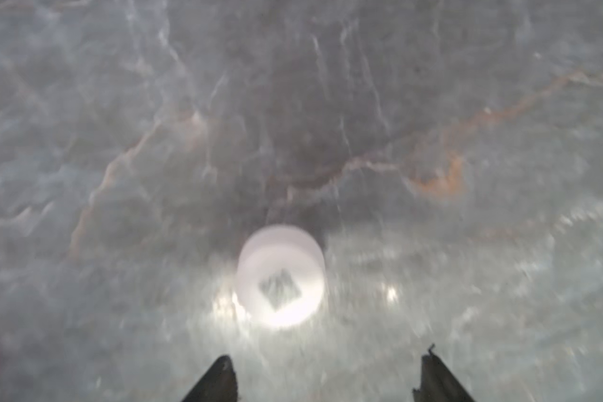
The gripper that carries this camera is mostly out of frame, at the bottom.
Q: What planar move lines the claw up with the white cap at (x=281, y=276), no forward motion?
A: 0.6 inches to the left and 0.9 inches up should do it.
Q: How far to go forward till I'm level with the white cap at (x=281, y=276)?
A: 0.6 inches.
